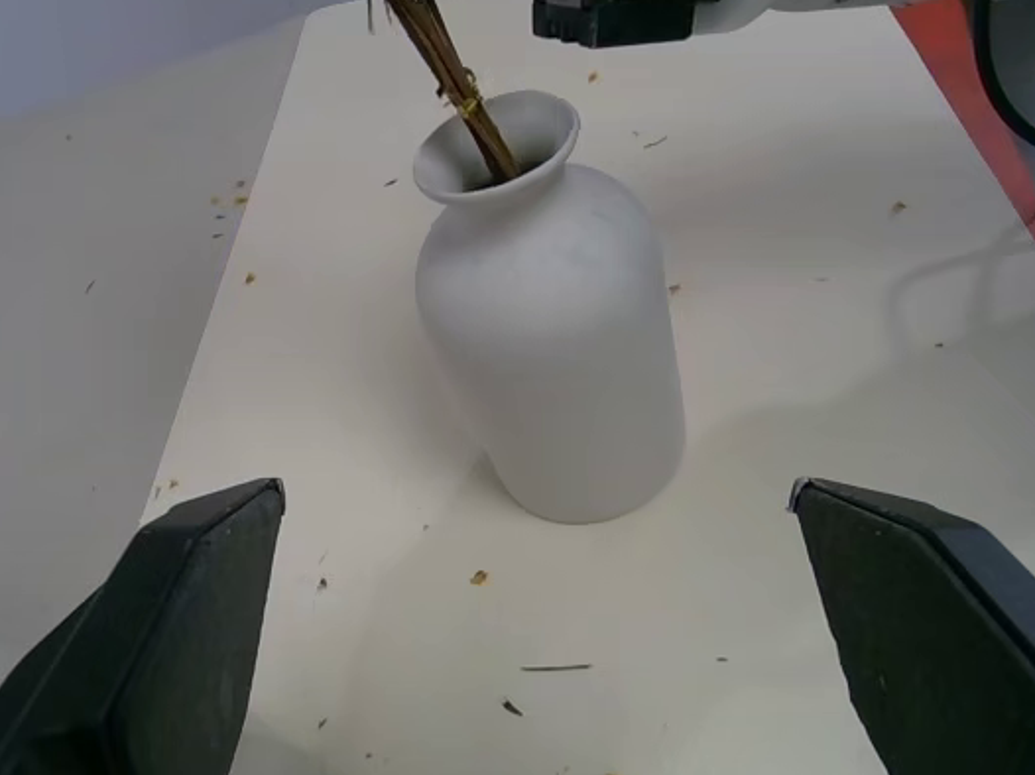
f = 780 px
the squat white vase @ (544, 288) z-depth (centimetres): 21.3
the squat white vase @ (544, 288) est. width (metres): 0.075
